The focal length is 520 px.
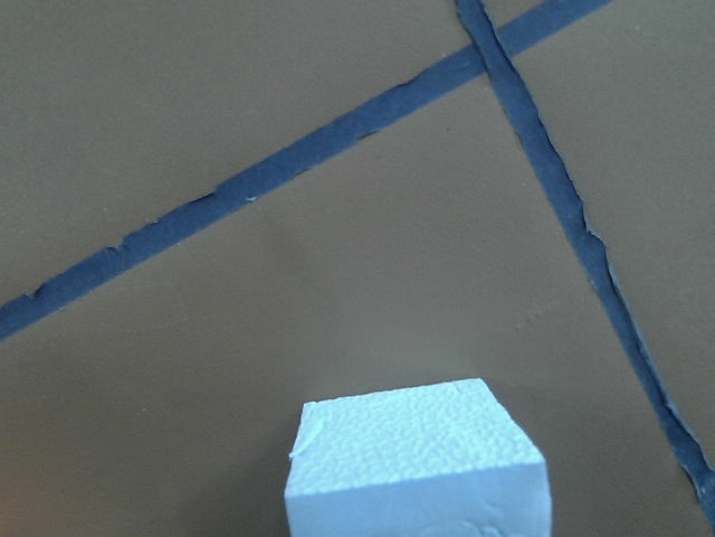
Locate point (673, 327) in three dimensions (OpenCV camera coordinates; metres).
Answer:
(0.104, 0.018, 0.171)

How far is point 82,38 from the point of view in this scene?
159 millimetres

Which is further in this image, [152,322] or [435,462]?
[152,322]

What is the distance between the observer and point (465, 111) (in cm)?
16.3

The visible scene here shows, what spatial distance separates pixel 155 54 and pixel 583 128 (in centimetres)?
13.5

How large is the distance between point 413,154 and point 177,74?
3.06 inches

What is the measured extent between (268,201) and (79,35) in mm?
77

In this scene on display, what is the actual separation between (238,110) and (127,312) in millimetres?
74

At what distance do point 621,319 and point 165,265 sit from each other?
5.88 inches

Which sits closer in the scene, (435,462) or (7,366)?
(435,462)

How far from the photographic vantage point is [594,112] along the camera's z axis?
0.163 metres

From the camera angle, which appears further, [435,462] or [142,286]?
[142,286]

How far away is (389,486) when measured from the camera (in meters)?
0.115

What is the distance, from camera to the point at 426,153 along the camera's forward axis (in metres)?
0.164

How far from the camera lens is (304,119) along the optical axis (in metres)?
0.163

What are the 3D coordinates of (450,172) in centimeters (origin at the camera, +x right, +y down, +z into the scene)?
(2.9, -3.1, 16.5)

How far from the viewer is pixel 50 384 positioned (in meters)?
0.171

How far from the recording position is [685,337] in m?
0.171

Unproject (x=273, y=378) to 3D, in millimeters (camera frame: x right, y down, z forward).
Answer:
(-28, 35, 171)

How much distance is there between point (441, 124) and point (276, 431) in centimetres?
11.3

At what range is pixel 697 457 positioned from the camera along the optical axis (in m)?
0.176
